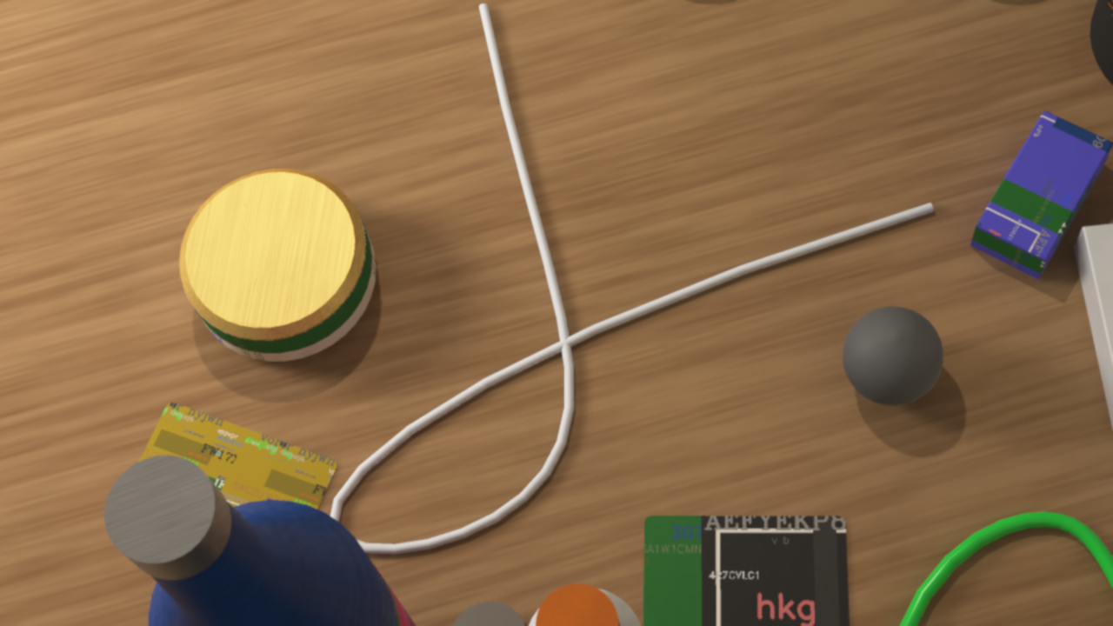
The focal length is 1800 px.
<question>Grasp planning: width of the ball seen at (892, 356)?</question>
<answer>1.6 inches.</answer>
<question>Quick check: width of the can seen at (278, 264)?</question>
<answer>3.3 inches.</answer>
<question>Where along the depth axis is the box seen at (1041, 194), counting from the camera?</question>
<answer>31.3 inches.</answer>
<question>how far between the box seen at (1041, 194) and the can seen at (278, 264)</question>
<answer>13.4 inches.</answer>
